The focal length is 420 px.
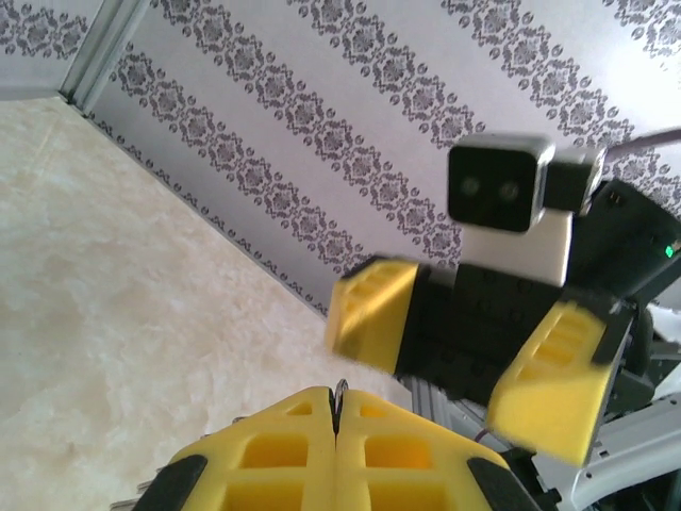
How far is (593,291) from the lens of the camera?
23.6cm

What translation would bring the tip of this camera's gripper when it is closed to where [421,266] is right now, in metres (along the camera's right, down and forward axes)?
(0.044, -0.030, 0.120)

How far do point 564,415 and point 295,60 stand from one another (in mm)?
610

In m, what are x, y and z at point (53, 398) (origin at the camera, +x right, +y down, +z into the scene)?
(-0.212, 0.106, 0.314)

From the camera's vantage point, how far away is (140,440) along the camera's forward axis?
0.338 m

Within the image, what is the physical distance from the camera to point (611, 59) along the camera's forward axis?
561mm

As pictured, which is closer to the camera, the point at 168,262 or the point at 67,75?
the point at 168,262

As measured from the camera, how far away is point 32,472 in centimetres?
27.4

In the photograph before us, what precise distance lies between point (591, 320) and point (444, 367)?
0.078 m

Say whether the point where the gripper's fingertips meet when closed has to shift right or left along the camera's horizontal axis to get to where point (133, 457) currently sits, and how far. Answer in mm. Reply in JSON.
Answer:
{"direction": "left", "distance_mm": 157}

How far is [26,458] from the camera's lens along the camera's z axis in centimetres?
27.7

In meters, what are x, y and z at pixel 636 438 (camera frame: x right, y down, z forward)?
(0.302, 0.178, 0.412)

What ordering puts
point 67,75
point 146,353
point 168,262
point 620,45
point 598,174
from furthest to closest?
point 67,75 → point 620,45 → point 168,262 → point 146,353 → point 598,174

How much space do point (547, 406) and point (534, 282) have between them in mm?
79

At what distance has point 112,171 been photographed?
56.0cm

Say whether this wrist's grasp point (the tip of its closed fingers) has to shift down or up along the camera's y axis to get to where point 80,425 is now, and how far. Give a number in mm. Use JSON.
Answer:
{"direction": "down", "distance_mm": 92}

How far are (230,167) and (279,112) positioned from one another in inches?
4.88

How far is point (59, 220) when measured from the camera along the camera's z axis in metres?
0.438

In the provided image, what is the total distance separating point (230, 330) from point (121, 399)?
0.165 meters

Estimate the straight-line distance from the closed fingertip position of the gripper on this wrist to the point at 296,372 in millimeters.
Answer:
455

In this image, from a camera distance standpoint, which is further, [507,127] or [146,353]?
[507,127]

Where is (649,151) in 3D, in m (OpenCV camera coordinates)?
(0.459, -0.155, 0.600)

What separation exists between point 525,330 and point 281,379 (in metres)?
0.363

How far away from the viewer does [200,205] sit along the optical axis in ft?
2.379

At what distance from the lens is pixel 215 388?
42.7cm

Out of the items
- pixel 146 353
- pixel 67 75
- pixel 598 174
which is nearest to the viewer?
pixel 598 174
